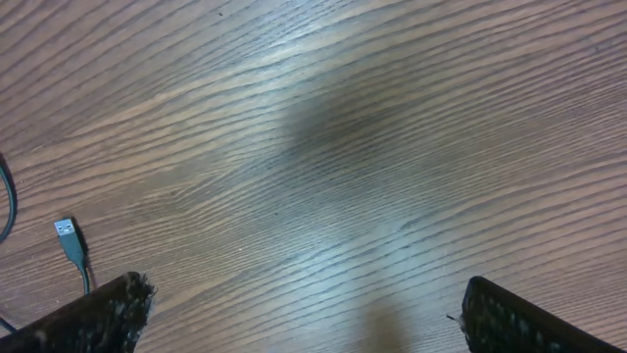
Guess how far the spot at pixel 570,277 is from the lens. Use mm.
275 mm
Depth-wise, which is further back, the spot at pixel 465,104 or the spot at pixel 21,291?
the spot at pixel 21,291
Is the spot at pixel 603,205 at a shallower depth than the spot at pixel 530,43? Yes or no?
no
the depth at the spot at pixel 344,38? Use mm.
220 mm
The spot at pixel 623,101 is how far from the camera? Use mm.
225 mm
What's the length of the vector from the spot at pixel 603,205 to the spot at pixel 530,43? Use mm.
146 mm
